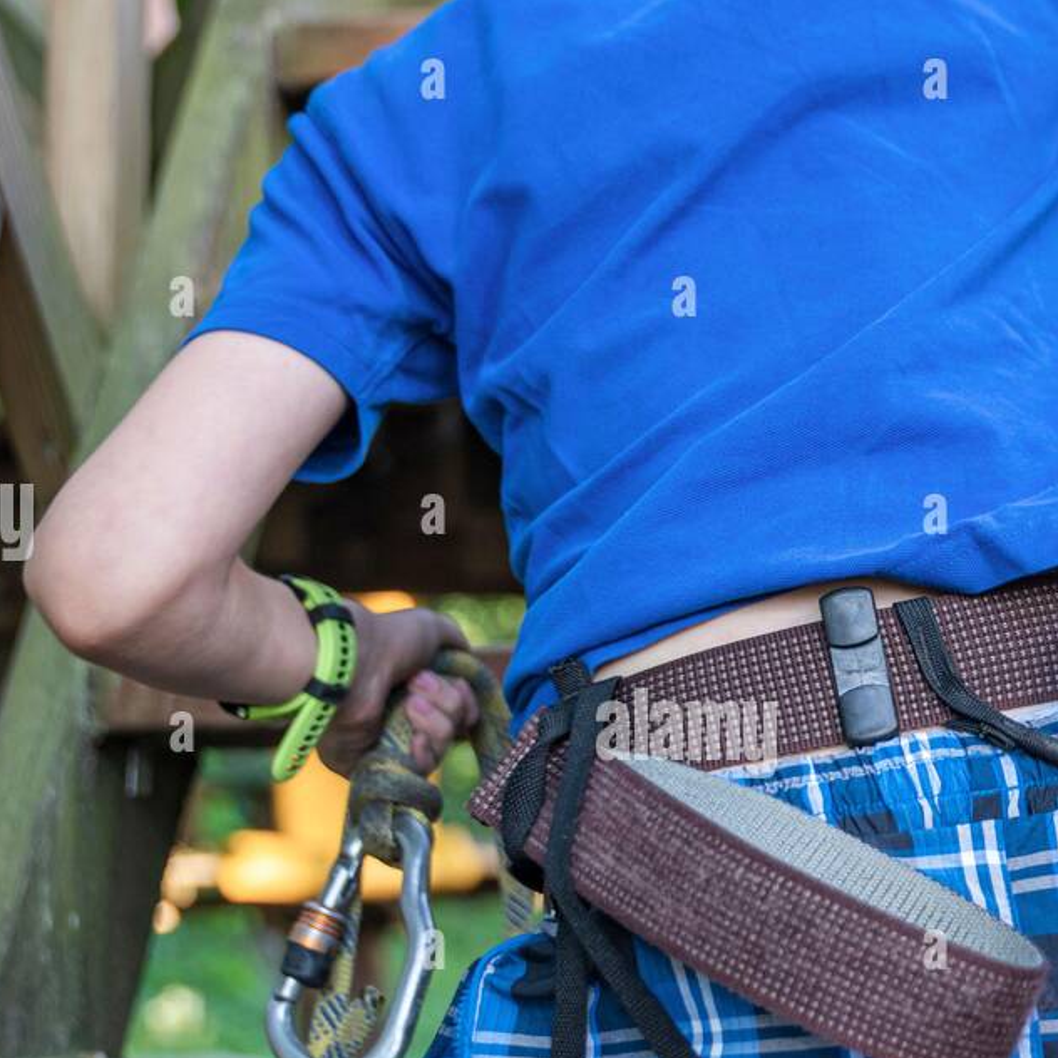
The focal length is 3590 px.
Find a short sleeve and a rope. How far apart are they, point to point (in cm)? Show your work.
Short sleeve: at (344, 268), depth ≈ 123.8 cm
Rope: at (380, 837), depth ≈ 133.9 cm
Gap in the image plane ≈ 19.7 cm
Depth gap = 133.9 - 123.8 = 10.1 cm
Total distance = √(gap in the image plane² + depth gap²) = √(19.7² + 10.1²) = 22.1 cm
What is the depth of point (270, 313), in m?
1.230
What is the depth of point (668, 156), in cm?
120.9
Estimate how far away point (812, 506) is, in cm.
118.7
